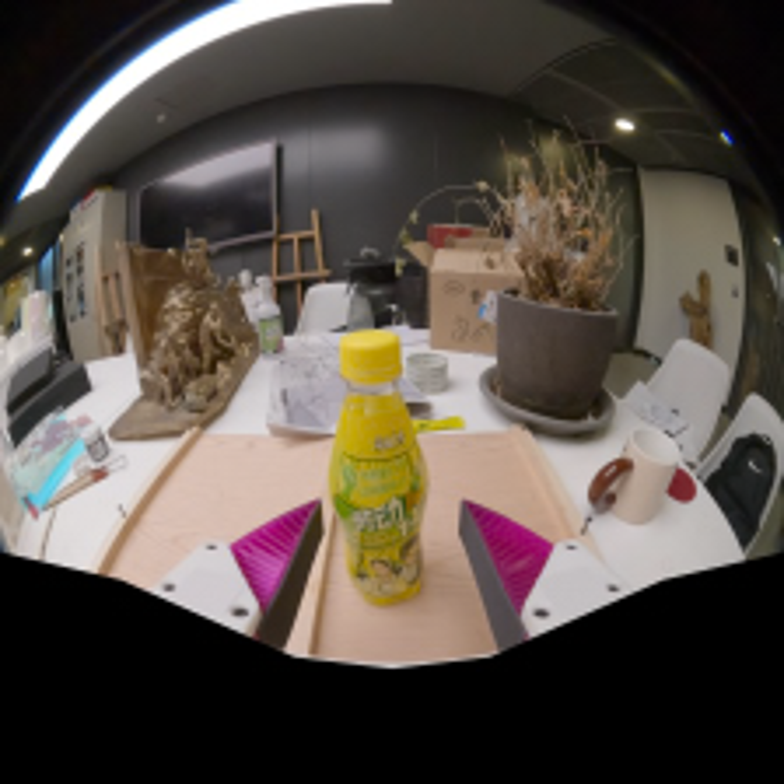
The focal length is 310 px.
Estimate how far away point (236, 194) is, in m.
1.85
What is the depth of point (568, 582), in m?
0.07
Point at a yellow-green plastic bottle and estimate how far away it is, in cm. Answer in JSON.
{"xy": [376, 470], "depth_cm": 15.8}
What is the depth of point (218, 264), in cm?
216.1
